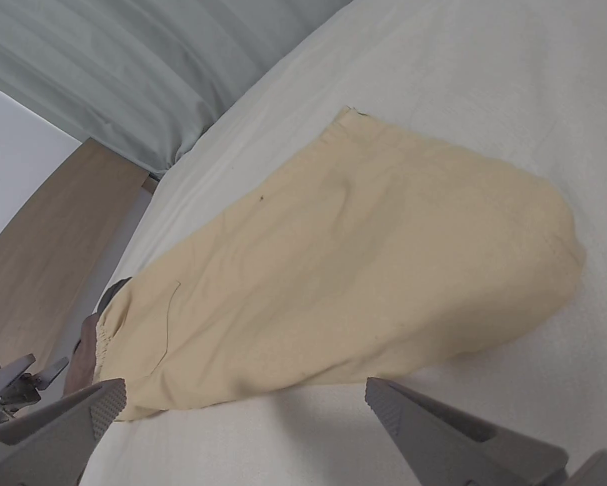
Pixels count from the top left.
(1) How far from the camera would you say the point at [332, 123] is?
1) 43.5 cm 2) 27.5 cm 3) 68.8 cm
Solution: 2
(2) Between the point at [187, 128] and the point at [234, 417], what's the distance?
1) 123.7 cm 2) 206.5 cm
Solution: 1
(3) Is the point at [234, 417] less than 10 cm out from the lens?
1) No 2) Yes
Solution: 1
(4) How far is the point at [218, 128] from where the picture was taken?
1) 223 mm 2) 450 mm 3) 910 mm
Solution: 3
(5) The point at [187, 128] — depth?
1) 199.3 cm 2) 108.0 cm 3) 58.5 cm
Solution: 2
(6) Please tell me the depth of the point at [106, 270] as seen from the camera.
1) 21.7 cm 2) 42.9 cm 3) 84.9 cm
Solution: 3
